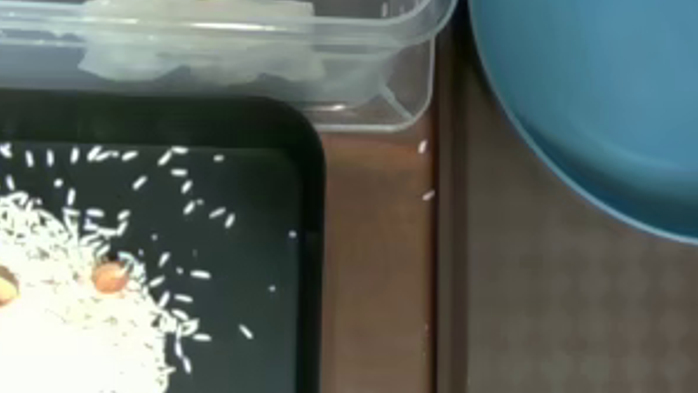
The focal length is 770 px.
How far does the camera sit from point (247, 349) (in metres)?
0.310

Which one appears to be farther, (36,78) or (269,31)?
(36,78)

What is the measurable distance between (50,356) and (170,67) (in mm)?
123

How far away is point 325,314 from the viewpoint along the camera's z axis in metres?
0.315

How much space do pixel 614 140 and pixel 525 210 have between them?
0.052 m

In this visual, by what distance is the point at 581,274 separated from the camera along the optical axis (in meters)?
0.320

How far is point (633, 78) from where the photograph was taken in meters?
0.336

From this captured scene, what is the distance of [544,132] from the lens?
324mm

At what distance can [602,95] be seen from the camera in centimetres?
33.4

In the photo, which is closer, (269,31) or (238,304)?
(269,31)

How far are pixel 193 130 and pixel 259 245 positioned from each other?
5.4cm

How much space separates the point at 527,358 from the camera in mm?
312

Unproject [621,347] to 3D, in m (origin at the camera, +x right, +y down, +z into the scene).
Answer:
(0.116, 0.064, 0.314)

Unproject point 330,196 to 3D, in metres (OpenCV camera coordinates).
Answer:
(-0.007, 0.000, 0.325)

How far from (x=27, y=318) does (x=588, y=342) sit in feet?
0.743

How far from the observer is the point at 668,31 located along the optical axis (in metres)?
0.340

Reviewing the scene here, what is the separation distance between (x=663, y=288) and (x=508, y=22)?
13.3 centimetres

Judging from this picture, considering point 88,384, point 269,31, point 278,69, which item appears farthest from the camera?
point 88,384

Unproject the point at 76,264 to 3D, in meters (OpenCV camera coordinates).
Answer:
(-0.107, 0.027, 0.313)

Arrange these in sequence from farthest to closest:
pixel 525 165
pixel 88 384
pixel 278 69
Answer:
pixel 525 165, pixel 88 384, pixel 278 69

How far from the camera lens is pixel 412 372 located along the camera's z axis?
1.022ft

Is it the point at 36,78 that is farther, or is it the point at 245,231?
the point at 245,231

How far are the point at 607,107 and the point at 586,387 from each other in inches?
4.83
